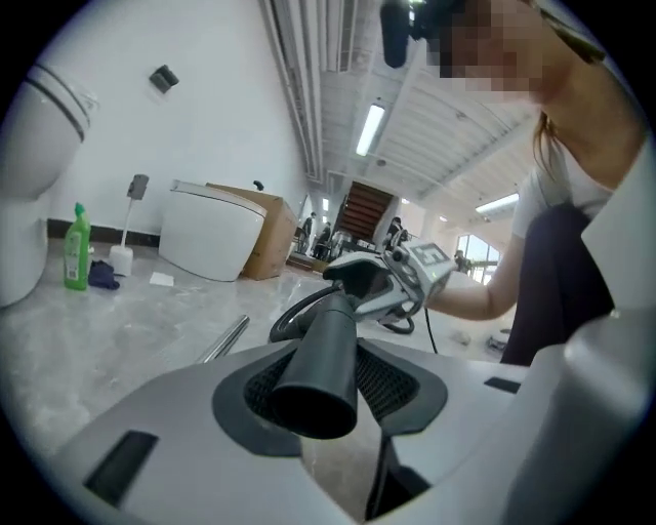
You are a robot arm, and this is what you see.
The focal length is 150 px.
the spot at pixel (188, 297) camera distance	46 centimetres
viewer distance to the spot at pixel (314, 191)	530 centimetres
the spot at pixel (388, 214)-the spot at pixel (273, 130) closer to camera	the spot at pixel (273, 130)
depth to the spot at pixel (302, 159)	341 centimetres
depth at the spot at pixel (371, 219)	506 centimetres
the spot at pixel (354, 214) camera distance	508 centimetres
